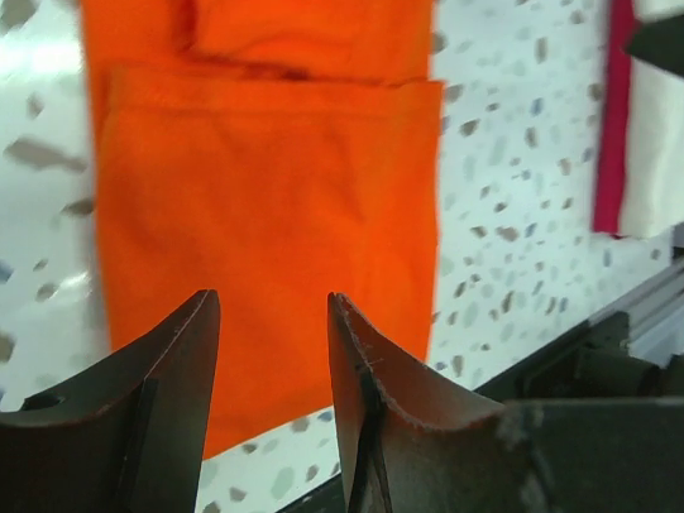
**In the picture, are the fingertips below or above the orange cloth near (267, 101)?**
The fingertips appear below the orange cloth near (267, 101) in the picture.

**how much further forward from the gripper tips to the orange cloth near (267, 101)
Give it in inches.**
Looking down the gripper's axis, the fingertips are behind the orange cloth by 5 inches.

